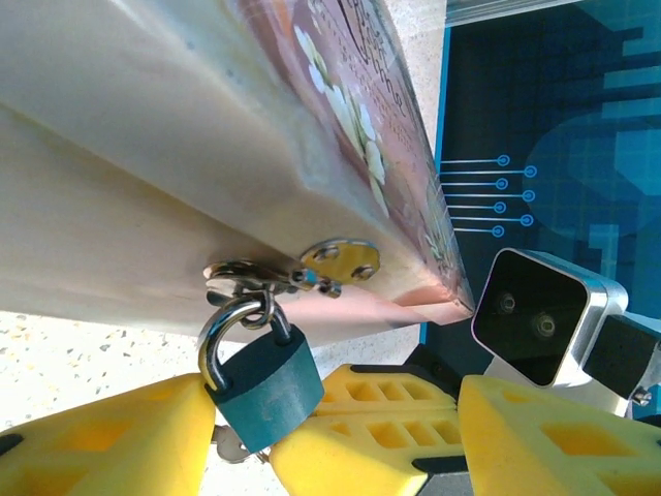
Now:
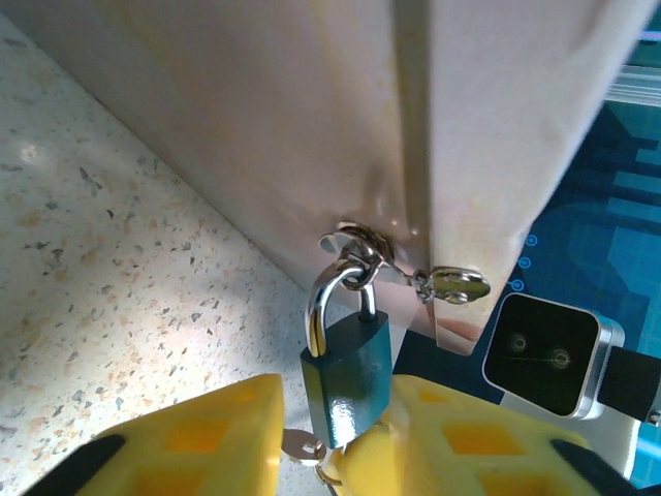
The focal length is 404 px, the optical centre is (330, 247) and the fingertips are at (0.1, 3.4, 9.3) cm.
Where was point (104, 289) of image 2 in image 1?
[1, 351]
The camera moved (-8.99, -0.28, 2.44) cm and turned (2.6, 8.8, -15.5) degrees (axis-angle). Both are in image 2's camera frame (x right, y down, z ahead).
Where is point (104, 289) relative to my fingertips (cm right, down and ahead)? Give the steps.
Match in image 1: (1, 351)
Lens distortion: small
With the camera's turn undone = (1, 351) rotated by (-2.6, -8.8, 15.5) degrees = (-144, 272)
Parallax in x = -144 − 104 = -248 px
Pixels from centre = -144 − 330 = -474 px
Depth = (focal length × move right − pixels from centre × move ahead) ÷ parallax = (404 × (-8.99) − (-474) × 2.44) ÷ (-248) = (-3631.96 − (-1156.56)) ÷ (-248) = -2475.4 ÷ (-248) = 10.0 cm
Right of the camera = (x − centre x) × depth ÷ focal length = (104 − 330) × 10.0 ÷ 404 = -5.6 cm
Down from the camera = (y − centre y) × depth ÷ focal length = (289 − 247) × 10.0 ÷ 404 = 1.0 cm
From the fingertips = (right, down, depth) − fingertips = (-5.6, 1.0, 10.0) − (0.1, 3.4, 9.3) = (-5.7, -2.4, 0.7) cm
Would closing now pinch that exact spot? no
